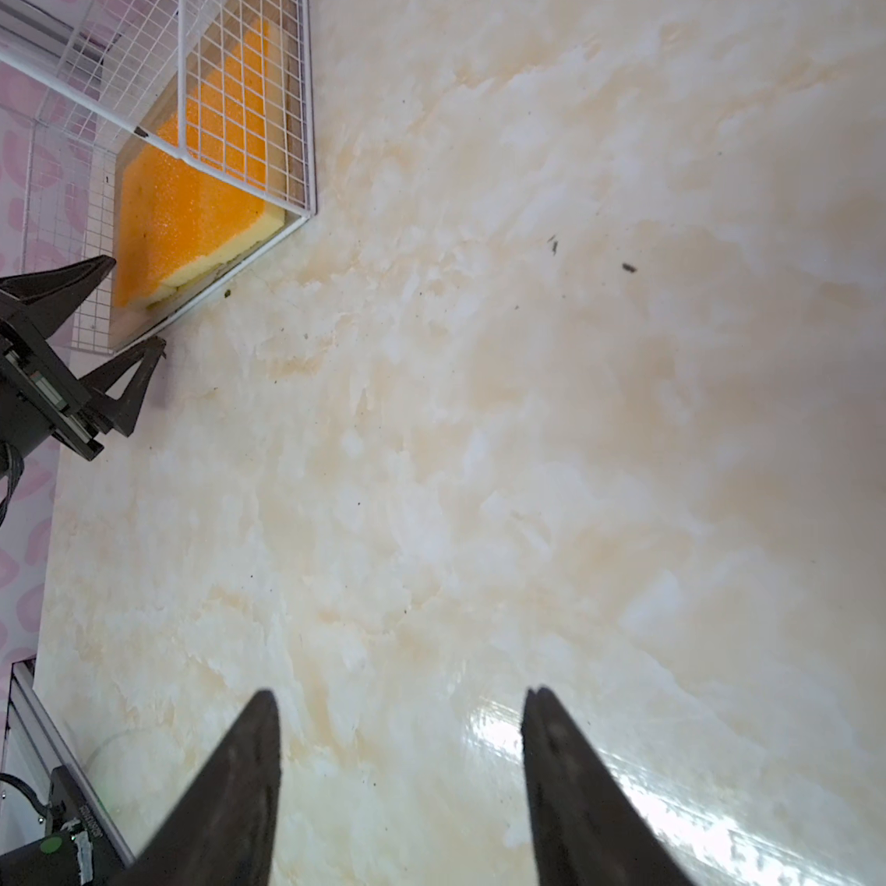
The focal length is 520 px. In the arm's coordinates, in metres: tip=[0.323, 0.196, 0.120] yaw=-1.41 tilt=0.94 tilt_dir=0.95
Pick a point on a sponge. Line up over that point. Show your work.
Sponge: at (192, 221)
Where the gripper would land: (623, 619)
Gap right in the picture ≈ -0.252 m
Gap up in the picture ≈ 0.208 m
Picture right, in the arm's axes = (cos(yaw), sin(yaw)) = (cos(-1.41), sin(-1.41)) = (0.160, -0.987)
Picture up, in the arm's axes = (-sin(yaw), cos(yaw)) = (0.987, 0.160)
Move = gap right × picture right + gap up × picture up = -0.252 × (0.160, -0.987) + 0.208 × (0.987, 0.160) = (0.165, 0.282) m
Goal = tip + move = (0.323, 0.196) + (0.165, 0.282) = (0.488, 0.478) m
Length of the move = √(0.165² + 0.282²) = 0.327 m
Already lined up (within 0.02 m)? 0.327 ≥ 0.02, so no
